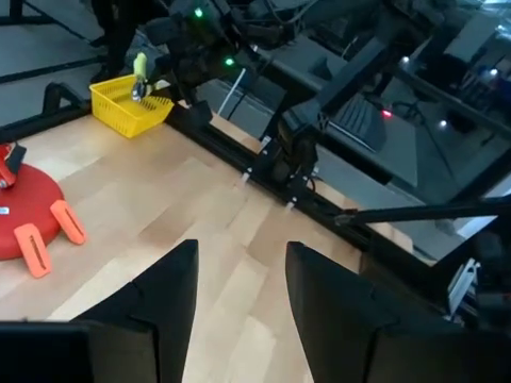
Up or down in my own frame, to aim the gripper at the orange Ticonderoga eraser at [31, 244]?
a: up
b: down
b
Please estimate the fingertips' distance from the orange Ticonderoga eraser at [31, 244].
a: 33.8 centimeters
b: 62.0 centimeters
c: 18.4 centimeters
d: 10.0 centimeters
a
